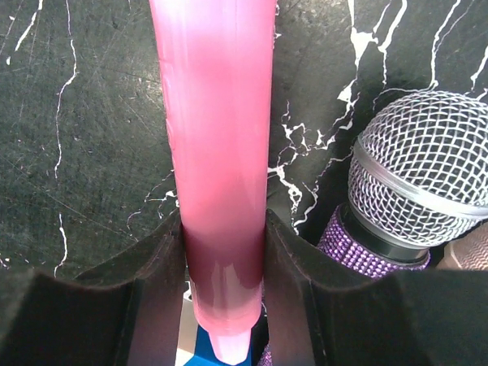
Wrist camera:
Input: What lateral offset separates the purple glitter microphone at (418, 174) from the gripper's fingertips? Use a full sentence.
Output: To be in line with the purple glitter microphone at (418, 174), the fingertips should slide 61 mm right.
